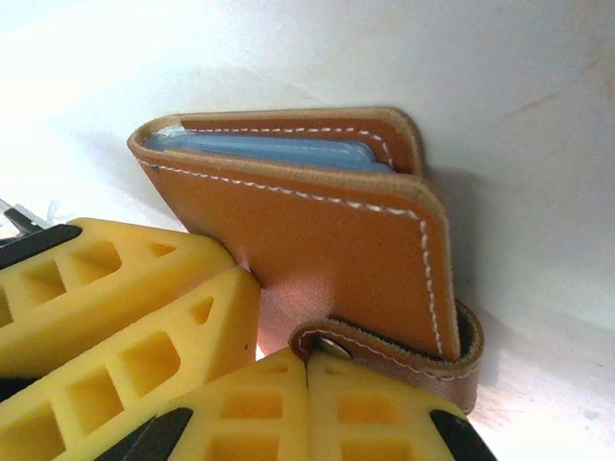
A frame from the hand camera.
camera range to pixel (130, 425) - 7 centimetres.
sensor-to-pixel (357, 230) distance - 6 centimetres.
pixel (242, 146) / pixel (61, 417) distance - 6 centimetres.
